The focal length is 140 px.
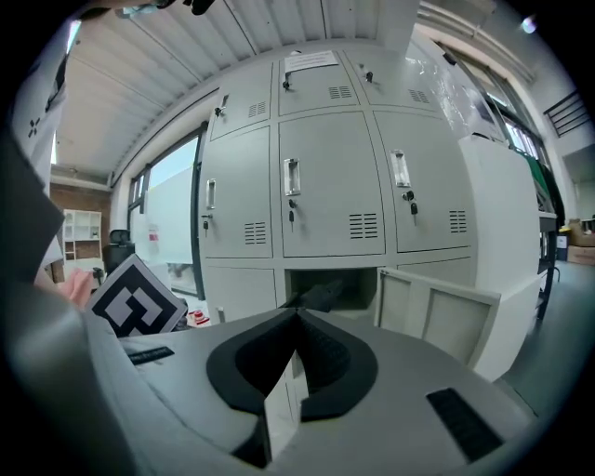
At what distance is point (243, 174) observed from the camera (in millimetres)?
393

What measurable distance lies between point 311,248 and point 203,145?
6.159ft

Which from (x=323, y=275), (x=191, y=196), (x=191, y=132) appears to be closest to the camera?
(x=323, y=275)

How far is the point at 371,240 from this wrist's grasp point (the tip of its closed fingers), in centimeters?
28.3

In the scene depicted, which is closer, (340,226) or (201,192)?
(340,226)

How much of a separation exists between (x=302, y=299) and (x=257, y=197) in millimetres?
298

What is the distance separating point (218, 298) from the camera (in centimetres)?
42.1

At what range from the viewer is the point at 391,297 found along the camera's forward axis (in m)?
0.28

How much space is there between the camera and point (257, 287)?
0.39 metres

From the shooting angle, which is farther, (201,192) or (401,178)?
(201,192)

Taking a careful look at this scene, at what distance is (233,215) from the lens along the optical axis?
0.40 metres

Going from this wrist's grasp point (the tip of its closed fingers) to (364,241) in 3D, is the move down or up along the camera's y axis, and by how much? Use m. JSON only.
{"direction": "up", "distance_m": 0.042}

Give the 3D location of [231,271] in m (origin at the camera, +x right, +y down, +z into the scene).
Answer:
(-0.205, 0.106, 0.404)

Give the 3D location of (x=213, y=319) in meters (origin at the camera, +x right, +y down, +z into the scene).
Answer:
(-0.315, 0.307, 0.430)

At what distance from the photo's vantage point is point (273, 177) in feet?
1.22

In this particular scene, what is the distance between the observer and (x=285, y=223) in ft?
1.20

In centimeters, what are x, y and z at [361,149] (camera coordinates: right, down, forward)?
(16.6, -23.2, 31.8)

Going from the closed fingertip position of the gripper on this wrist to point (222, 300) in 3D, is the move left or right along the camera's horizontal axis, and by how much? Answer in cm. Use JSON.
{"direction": "left", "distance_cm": 24.8}

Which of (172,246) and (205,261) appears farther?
(172,246)

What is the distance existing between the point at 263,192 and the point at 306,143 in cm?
18.4

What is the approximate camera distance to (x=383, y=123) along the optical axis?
0.30m

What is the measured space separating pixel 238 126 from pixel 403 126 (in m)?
0.53

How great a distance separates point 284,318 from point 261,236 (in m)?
0.31

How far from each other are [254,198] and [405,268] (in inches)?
17.56

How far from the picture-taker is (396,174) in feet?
0.98

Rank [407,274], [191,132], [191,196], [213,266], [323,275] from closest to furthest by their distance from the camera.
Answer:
[407,274] < [213,266] < [323,275] < [191,196] < [191,132]

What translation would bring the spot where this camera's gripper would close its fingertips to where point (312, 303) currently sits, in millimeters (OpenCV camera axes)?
(30, 56, 108)
